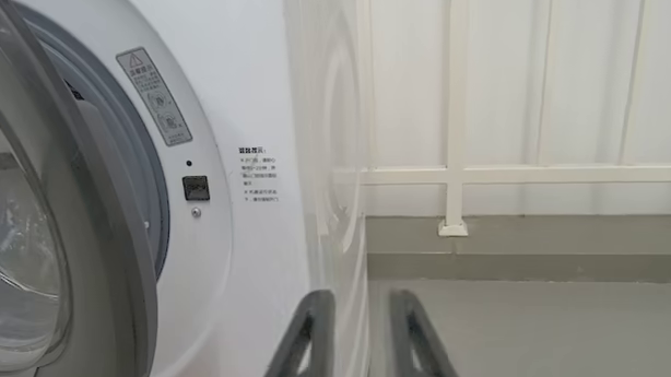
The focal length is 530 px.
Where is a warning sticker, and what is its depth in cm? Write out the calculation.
Pixel: (141, 72)
Edges: (129, 51), (183, 142)
Span in pixels = sqrt((183 - 129)^2 + (142 - 51)^2) = 106 px
Physical span ≈ 8.2 cm
Depth = focal length * physical span / span in pixels = 530 * 8.2 / 106 = 41.0 cm
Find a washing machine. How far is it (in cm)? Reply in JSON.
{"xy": [6, 23], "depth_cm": 29.4}
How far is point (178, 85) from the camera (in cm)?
42.4
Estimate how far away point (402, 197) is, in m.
1.301
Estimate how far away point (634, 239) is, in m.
1.179
